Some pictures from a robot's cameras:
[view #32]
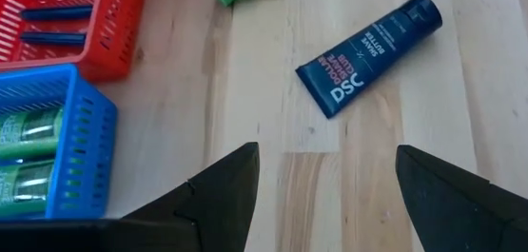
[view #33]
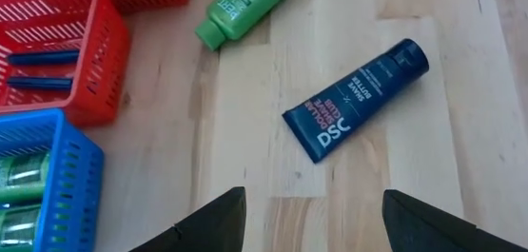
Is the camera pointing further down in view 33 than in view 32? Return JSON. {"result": "no"}
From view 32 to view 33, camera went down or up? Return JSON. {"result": "up"}
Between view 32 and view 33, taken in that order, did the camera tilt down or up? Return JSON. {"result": "up"}
